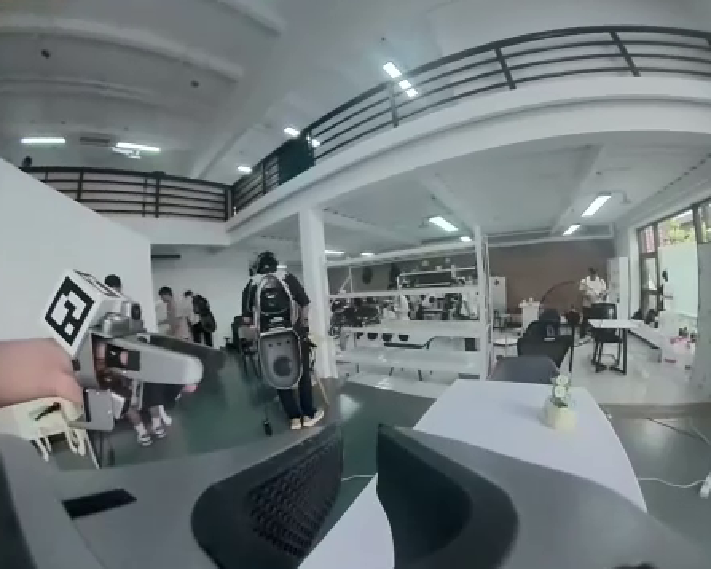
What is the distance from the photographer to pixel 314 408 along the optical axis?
7.337ft

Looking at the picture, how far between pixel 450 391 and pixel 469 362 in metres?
1.686

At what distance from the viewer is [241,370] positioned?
3.941 meters

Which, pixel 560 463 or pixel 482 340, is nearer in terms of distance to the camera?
pixel 560 463

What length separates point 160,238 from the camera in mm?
3652

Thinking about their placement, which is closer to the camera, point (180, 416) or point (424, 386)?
point (180, 416)

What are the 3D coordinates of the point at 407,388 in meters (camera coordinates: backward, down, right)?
(-3.133, 1.458, 0.731)

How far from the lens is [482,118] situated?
185.5cm

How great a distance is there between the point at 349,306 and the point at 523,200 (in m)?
3.677

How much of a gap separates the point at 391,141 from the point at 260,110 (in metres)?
3.701

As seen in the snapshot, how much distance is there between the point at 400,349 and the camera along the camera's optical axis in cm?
334.4

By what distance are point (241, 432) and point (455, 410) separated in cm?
211.0

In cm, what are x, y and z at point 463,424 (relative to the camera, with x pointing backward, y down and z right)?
(-76.7, 52.6, 40.9)

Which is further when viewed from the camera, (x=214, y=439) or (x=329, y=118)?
(x=329, y=118)

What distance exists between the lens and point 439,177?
3085 millimetres

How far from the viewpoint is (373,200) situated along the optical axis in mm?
3942

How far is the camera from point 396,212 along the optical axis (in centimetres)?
460.6

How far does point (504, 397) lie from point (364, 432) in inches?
56.86

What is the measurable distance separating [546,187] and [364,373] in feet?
14.045

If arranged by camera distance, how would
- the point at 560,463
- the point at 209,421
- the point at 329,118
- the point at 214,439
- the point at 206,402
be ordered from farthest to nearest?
the point at 329,118 > the point at 206,402 > the point at 209,421 > the point at 214,439 > the point at 560,463

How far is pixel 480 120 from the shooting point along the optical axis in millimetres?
1893

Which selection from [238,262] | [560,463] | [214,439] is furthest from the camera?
[238,262]

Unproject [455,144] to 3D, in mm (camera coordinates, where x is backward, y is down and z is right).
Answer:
(-2083, -1388, 957)
